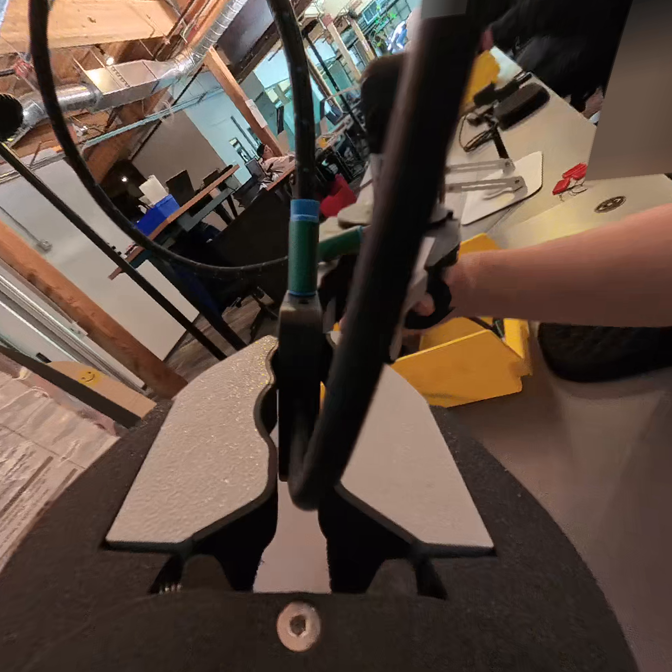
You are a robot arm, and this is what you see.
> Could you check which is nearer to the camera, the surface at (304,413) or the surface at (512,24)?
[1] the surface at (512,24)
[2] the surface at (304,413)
2
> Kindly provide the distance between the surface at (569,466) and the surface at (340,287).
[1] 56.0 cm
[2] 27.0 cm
2
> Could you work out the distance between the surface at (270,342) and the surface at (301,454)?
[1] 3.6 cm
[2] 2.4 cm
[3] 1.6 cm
1
